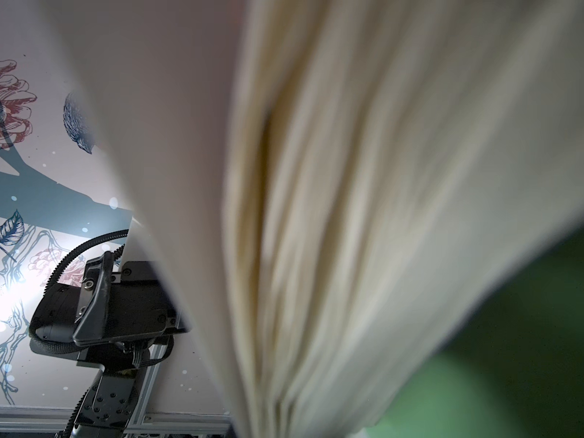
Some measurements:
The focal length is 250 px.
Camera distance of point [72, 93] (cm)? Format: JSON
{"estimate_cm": 45.6}

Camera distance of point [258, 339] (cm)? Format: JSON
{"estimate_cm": 6.2}

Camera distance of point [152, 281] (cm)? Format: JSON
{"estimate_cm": 24.8}

